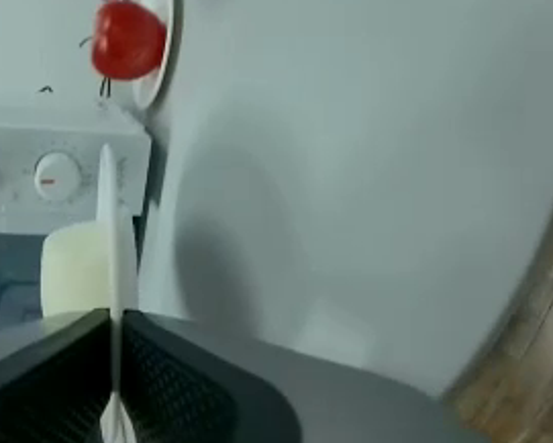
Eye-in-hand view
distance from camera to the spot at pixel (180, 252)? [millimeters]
Approximately 246 millimeters
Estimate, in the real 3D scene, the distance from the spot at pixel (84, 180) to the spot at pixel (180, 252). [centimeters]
Approximately 11.0 centimeters
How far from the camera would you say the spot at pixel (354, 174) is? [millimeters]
Approximately 114 millimeters
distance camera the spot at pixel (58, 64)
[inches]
Approximately 36.8 inches
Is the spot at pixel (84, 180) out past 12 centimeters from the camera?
Yes
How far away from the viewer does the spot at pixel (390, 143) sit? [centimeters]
Approximately 10.2 centimeters
